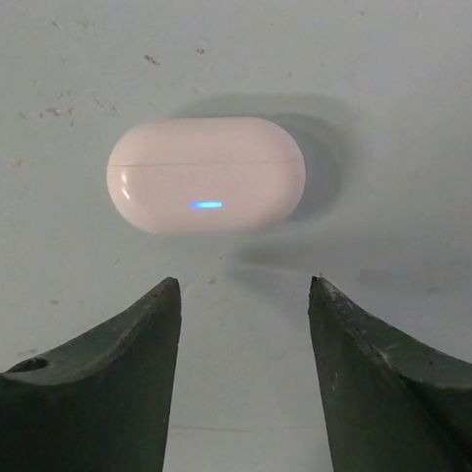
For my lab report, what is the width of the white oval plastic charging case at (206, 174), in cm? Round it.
4cm
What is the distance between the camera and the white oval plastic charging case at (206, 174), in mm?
139mm
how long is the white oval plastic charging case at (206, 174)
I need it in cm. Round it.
7cm
